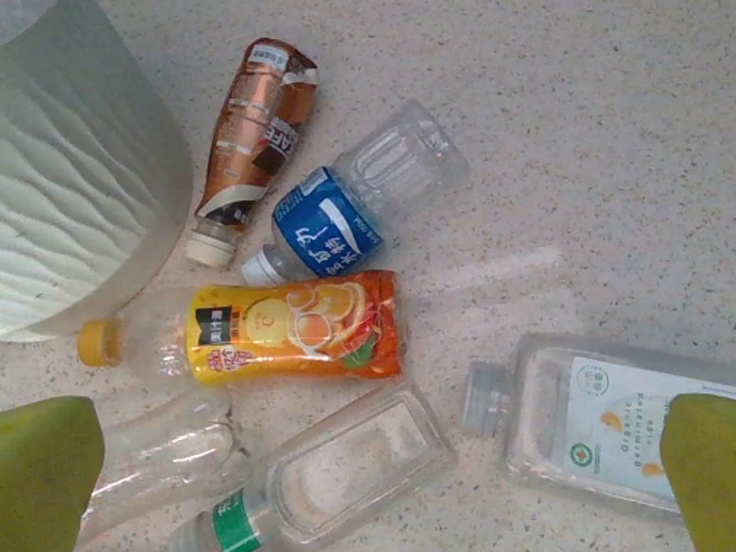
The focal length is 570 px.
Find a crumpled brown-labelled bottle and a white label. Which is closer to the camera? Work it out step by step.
Crumpled brown-labelled bottle: at (253, 144), depth ≈ 38.8 cm
White label: at (616, 417), depth ≈ 29.5 cm
Compare the depths: 29.5 < 38.8
Closer to the camera: white label
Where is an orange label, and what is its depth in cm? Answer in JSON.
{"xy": [289, 326], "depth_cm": 32.5}
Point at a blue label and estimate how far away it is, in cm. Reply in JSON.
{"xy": [325, 222], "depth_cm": 34.8}
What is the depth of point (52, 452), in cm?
8.0
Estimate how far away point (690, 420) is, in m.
0.086
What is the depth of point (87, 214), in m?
0.315
